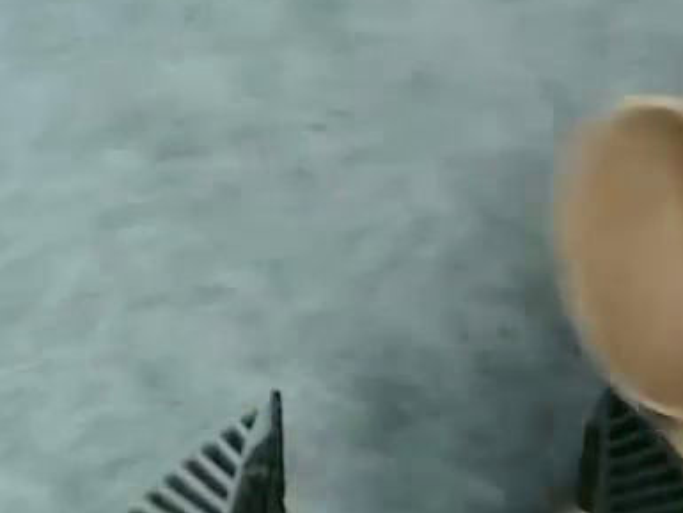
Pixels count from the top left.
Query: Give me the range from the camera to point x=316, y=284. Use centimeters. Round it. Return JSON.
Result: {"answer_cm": 22}
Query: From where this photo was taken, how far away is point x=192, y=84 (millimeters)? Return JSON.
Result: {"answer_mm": 223}
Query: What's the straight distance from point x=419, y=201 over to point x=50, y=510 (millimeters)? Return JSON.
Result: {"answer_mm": 130}
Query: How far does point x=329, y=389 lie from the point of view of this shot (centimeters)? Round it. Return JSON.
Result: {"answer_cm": 22}
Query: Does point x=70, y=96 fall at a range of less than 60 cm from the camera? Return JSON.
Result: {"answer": true}
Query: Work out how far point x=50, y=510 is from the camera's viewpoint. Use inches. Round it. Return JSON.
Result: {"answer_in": 9}
